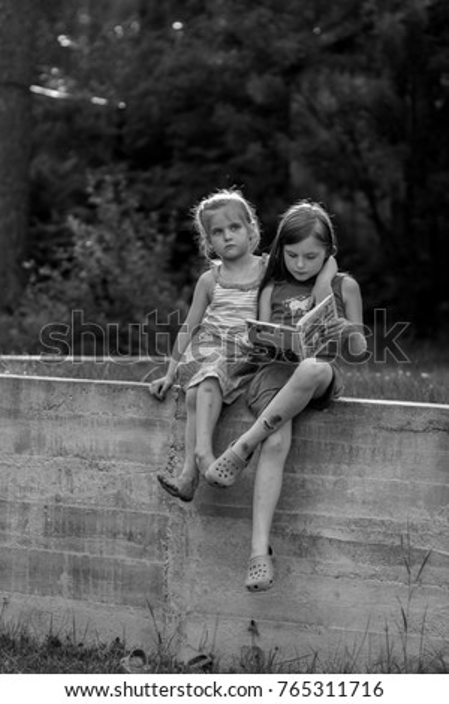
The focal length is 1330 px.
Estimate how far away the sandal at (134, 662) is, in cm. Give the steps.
Edge pixels: (120, 661), (147, 661)
True size ≈ 10.7 cm
Size in pixels = 147 - 120 = 27 px
Distance = focal length · true size / size in pixels = 1330 · 10.7 / 27 = 527.1 cm
